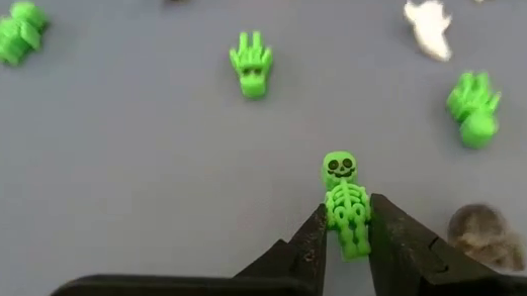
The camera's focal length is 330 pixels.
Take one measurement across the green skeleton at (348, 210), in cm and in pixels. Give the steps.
Real span ≈ 3.6 cm
Opposite edges: (340, 152), (355, 258)
Span in the image = √((355 - 340)² + (258 - 152)²) = 107 px
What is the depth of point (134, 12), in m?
0.181
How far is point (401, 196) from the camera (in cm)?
12.8
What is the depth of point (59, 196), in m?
0.128
